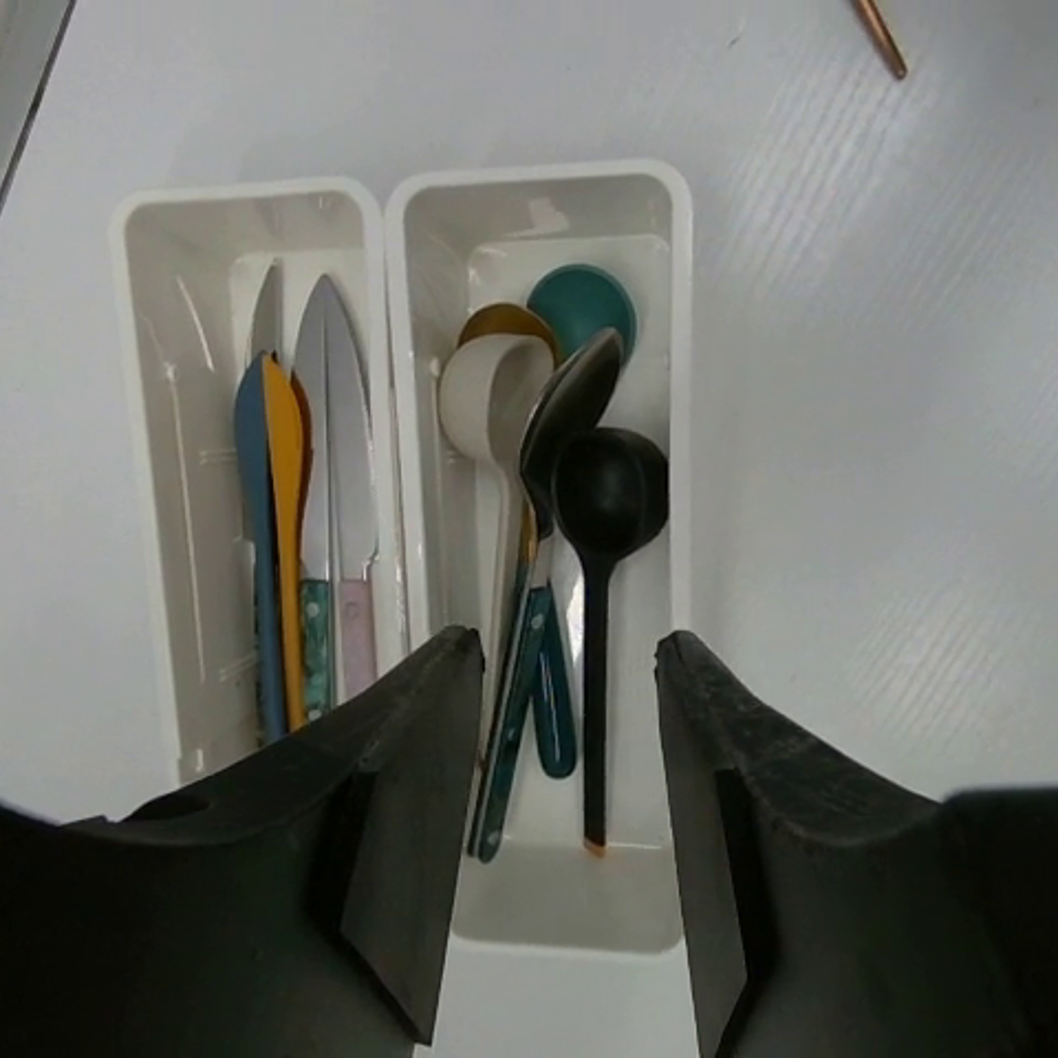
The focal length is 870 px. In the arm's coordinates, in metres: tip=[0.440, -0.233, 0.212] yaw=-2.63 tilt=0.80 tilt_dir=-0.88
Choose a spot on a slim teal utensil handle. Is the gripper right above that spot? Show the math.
Slim teal utensil handle: at (554, 721)
Going straight down, the gripper lands at: (661, 538)
Offset right in the picture: about -0.044 m
Offset up in the picture: about -0.075 m
Picture right, in the arm's axes = (cos(yaw), sin(yaw)) = (cos(-2.63), sin(-2.63)) = (-0.872, -0.490)
Picture up, in the arm's axes = (-sin(yaw), cos(yaw)) = (0.490, -0.872)
Move = offset right * picture right + offset up * picture up = -0.044 * (-0.872, -0.490) + (-0.075) * (0.490, -0.872) = (0.002, 0.087) m
New position = tip + move = (0.440, -0.233) + (0.002, 0.087) = (0.442, -0.146) m
Distance to move = sqrt(0.002^2 + 0.087^2) = 0.087 m
Lined up (within 0.02 m)? 0.087 >= 0.02, so no
